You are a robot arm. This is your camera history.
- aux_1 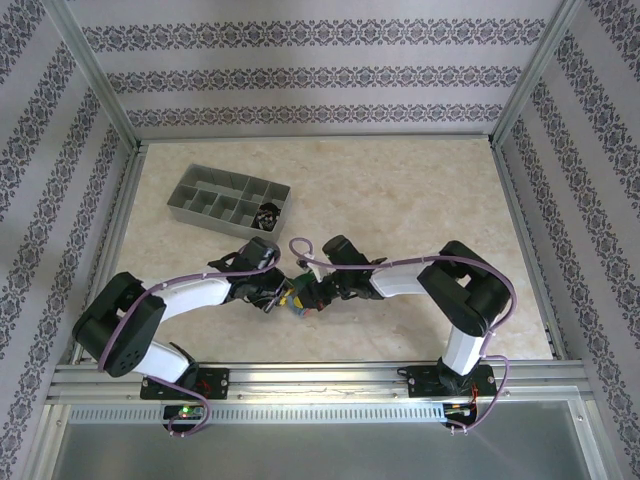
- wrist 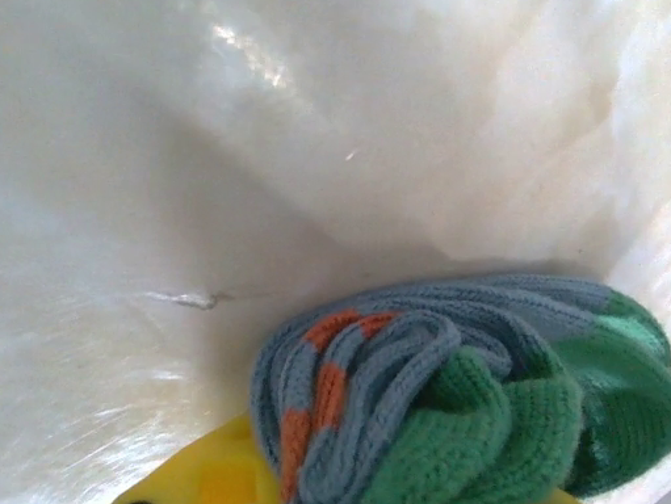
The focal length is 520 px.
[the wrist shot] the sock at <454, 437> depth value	6.8cm
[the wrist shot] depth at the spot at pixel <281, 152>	6.4cm
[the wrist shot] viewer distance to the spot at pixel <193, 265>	6.8cm
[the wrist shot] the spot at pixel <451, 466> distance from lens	6.5cm
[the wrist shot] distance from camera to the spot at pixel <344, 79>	6.2cm
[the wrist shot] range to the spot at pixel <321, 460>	6.8cm
